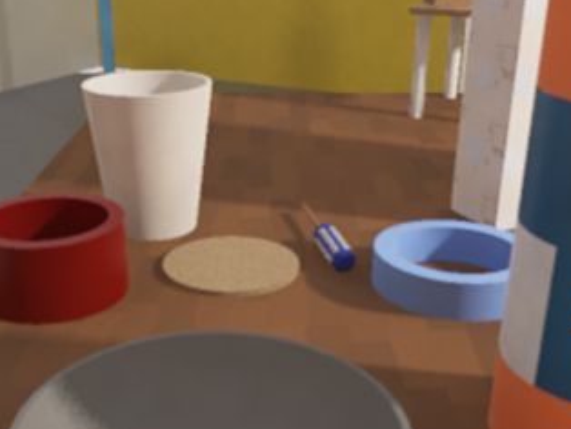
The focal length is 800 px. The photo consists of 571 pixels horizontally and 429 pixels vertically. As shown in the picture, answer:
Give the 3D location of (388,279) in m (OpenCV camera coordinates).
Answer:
(0.061, 0.039, 0.487)

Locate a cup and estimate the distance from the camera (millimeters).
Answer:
[150,146], 539 millimeters

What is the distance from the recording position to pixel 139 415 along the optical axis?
34.6 centimetres

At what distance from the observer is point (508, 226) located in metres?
0.603

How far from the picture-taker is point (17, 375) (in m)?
0.398

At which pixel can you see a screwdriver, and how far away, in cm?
(331, 244), 53.2 cm

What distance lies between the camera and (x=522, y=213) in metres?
0.329

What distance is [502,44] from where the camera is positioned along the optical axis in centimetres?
56.8

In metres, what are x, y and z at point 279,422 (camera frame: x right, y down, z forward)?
(-0.003, 0.091, 0.349)

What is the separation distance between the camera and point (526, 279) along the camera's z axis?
327mm

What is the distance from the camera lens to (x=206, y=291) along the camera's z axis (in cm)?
48.9

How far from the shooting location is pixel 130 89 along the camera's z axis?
60.3 cm
